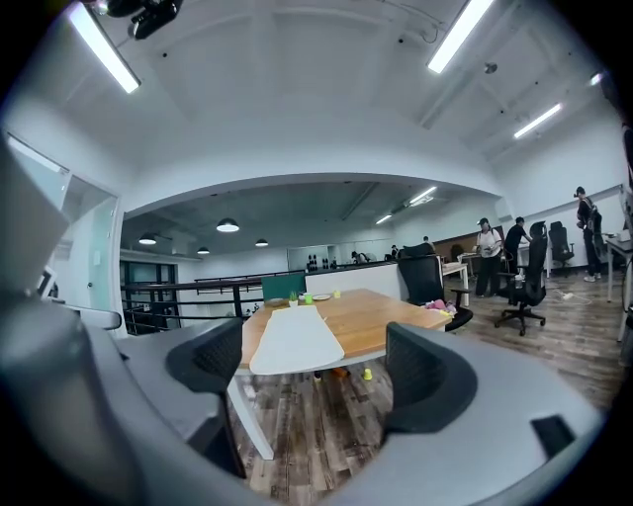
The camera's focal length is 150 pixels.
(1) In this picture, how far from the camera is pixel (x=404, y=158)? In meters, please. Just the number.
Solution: 1.853
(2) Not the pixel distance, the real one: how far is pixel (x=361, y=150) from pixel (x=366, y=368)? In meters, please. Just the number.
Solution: 2.600
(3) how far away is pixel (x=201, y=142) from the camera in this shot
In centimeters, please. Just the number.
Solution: 154.2
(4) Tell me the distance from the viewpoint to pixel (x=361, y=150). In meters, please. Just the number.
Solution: 1.771
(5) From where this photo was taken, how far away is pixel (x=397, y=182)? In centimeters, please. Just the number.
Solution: 195.9
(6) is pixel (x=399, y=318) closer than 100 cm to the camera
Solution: Yes
